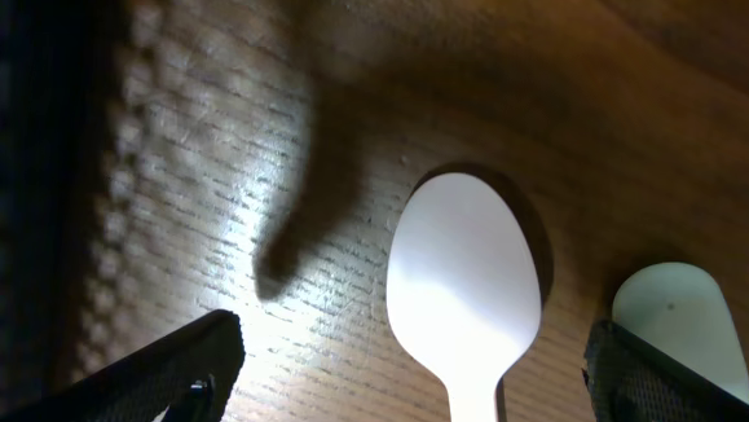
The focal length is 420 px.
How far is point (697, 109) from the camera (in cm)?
7.9
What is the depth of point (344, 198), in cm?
9.3
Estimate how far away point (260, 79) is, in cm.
8.4
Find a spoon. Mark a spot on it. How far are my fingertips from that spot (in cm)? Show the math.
Where the fingertips would meet: pixel (409, 349), depth ~ 9.5 cm
Spoon: pixel (463, 291), depth ~ 9.3 cm
Forward = object depth - fingertip depth = 9.3 - 9.5 = -0.2 cm
Right of the fingertips ~ 1.2 cm
Down from the fingertips ~ -1.3 cm
Distance = sqrt(forward**2 + right**2 + down**2) = sqrt((-0.2)**2 + 1.2**2 + (-1.3)**2) = 1.8 cm
